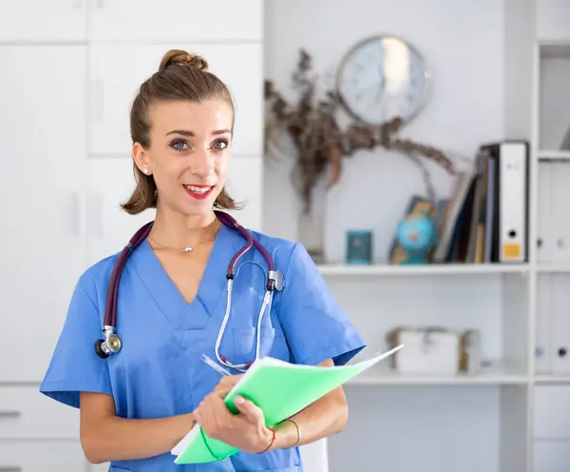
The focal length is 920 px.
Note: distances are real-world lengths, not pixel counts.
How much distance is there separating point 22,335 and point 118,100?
2.46 feet

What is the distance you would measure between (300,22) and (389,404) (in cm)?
135

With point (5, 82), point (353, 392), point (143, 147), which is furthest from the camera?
point (353, 392)

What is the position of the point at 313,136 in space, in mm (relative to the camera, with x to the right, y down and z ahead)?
(93, -322, 2961)

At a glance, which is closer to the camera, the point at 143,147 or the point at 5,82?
the point at 143,147

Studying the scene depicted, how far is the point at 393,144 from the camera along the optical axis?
3.01 m

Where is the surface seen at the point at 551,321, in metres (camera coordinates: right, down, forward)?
(0.85, 0.27, 2.93)

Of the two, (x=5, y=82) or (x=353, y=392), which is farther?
(x=353, y=392)

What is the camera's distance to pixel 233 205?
5.51 ft

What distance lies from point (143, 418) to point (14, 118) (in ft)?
4.71

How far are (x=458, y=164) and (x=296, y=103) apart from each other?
0.59 meters

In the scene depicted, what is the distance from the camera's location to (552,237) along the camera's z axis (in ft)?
9.66

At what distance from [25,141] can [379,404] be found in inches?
58.4

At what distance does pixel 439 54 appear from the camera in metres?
3.14

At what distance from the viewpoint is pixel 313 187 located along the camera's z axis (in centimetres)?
306

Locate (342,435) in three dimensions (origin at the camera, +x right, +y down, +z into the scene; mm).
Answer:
(201, 698, 3213)

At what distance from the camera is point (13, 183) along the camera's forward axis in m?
2.71

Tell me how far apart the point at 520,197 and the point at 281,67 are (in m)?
0.90

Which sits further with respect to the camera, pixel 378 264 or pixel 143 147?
pixel 378 264

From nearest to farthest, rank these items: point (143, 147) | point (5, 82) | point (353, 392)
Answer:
point (143, 147) < point (5, 82) < point (353, 392)

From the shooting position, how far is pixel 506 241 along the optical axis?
289 centimetres

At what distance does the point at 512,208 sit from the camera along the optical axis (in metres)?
2.87

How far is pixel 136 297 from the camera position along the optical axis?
1.59m
